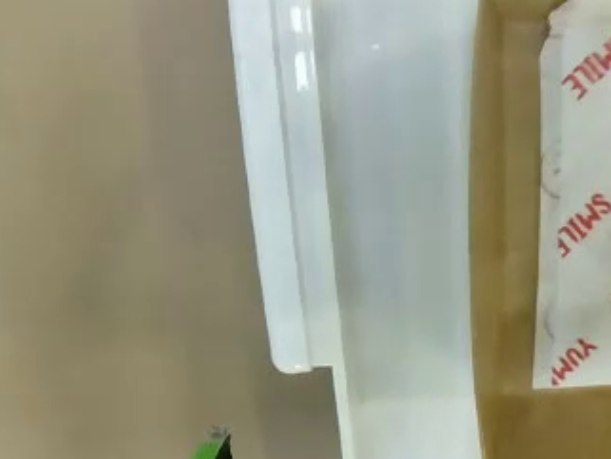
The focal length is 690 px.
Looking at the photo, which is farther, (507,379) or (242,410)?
(242,410)

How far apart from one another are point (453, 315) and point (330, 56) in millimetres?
79

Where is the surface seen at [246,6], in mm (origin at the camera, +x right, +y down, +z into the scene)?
(-14, -49, 149)

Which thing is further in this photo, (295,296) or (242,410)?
(242,410)

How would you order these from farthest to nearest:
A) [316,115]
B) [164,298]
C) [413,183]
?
[164,298] > [413,183] > [316,115]

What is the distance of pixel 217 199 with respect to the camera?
194 millimetres

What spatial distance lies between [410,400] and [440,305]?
33 mm

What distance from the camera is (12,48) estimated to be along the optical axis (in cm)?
18.7

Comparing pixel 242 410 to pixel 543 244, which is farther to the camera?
pixel 242 410

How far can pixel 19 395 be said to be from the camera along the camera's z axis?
228 millimetres

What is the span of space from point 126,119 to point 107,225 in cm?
3.3

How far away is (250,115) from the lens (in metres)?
0.157

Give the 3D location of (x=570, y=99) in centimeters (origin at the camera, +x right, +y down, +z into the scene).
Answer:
(6.7, -3.4, 16.7)

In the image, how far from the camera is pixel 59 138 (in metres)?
0.194

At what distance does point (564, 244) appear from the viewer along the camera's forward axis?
18.0 cm

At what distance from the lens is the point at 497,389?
19.0 centimetres

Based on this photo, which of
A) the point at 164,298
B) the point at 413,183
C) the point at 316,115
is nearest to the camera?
the point at 316,115

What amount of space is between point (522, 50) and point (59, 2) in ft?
0.414

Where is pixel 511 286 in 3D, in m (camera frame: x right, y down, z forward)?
(0.056, 0.016, 0.184)

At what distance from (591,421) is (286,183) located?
0.112 m

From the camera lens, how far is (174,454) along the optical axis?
8.96 inches

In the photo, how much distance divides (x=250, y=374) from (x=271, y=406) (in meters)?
0.013

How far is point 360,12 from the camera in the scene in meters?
0.165
